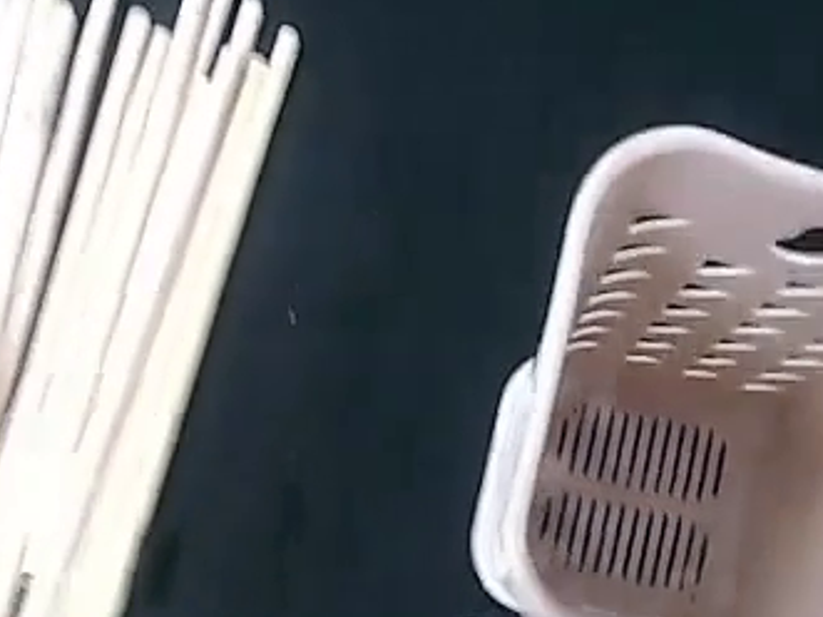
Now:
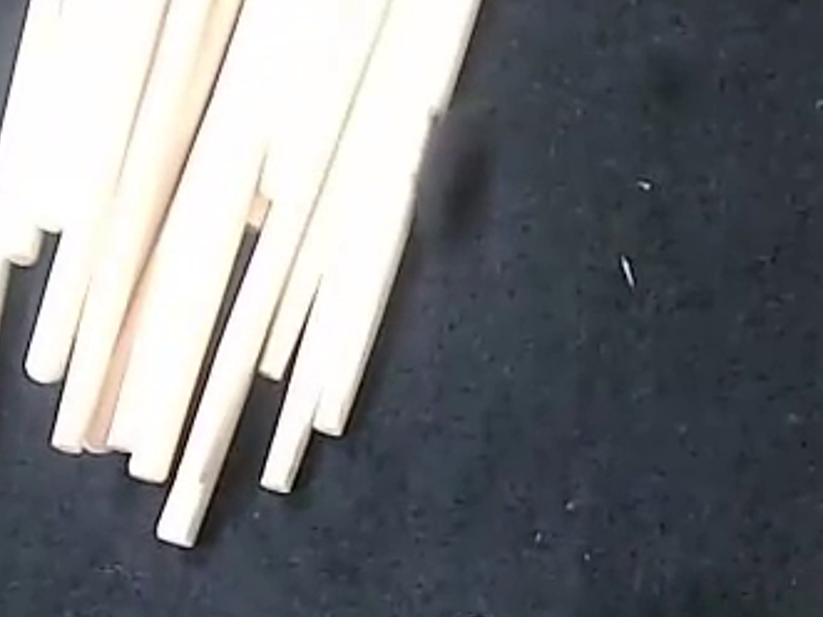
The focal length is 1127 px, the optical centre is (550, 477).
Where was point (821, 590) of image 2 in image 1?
out of view
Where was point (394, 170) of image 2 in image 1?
[117, 559]
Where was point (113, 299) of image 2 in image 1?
out of view
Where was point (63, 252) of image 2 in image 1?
out of view
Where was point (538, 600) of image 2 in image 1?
out of view
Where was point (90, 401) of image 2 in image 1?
out of view
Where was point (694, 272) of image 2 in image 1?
out of view
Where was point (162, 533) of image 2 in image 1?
out of view
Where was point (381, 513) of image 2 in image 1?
out of view
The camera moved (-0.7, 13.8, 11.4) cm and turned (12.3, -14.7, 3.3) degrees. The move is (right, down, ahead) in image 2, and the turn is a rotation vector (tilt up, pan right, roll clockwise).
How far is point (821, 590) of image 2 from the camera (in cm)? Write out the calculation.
Same point in image 1: out of view, so can't triangulate
Estimated depth ≈ 15.5 cm
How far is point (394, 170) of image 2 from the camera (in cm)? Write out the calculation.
Same point in image 1: (117, 559)
Lens distortion: small
Corrected for the turn = (117, 559) rotated by (-12.3, 14.7, -3.3) degrees = (428, 815)
Parallax in y = 815 - 170 = 645 px
Pixels from centre = 815 - 477 = 338 px
Depth = (focal length * move down - pixels from centre * move ahead) / parallax = (1127 * 13.8 - 338 * 11.4) / 645 = (15552.6 - 3853.2) / 645 = 11699.4 / 645 = 18.1 cm
